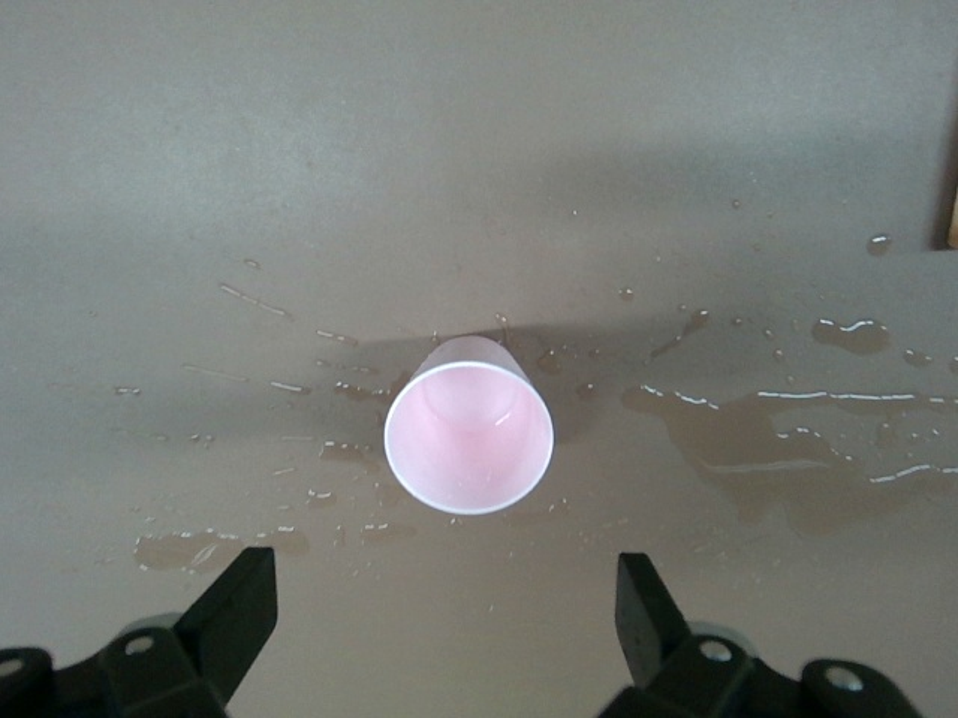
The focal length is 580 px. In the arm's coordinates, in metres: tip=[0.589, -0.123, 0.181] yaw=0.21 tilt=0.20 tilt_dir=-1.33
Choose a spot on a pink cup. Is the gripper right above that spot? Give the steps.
Pink cup: pixel (467, 425)
Where the gripper would land: (463, 383)
Error right in the picture ≈ 0.003 m
Error up in the picture ≈ -0.026 m
Picture right, in the arm's axes = (cos(yaw), sin(yaw)) = (cos(0.21), sin(0.21)) = (0.978, 0.208)
Picture up, in the arm's axes = (-sin(yaw), cos(yaw)) = (-0.208, 0.978)
Move = error right × picture right + error up × picture up = 0.003 × (0.978, 0.208) + (-0.026) × (-0.208, 0.978) = (0.008, -0.025) m
Target = tip + move = (0.589, -0.123) + (0.008, -0.025) = (0.597, -0.148) m
Length of the move = √(0.008² + (-0.025)²) = 0.026 m
Lined up (within 0.02 m)? 0.026 ≥ 0.02, so no
